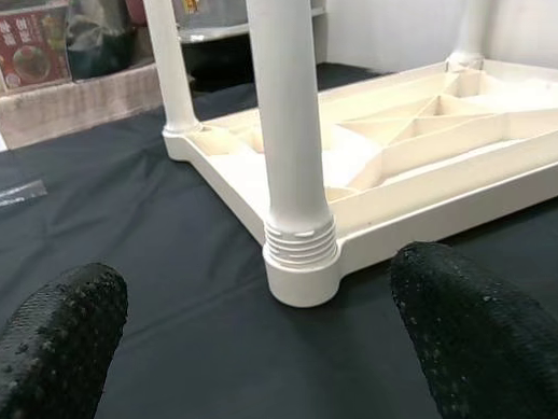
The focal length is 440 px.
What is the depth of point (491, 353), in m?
0.07
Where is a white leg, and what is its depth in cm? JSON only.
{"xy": [468, 56], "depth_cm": 61.5}
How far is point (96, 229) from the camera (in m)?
0.43
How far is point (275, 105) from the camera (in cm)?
22.9
